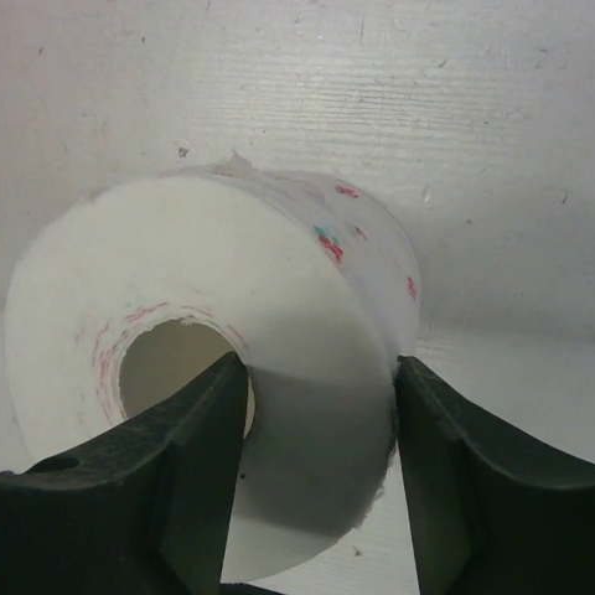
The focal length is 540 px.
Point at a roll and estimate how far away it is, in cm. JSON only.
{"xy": [223, 257], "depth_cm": 12.7}
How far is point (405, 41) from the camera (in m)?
0.214
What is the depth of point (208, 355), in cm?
14.3
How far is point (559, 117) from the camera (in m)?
0.207
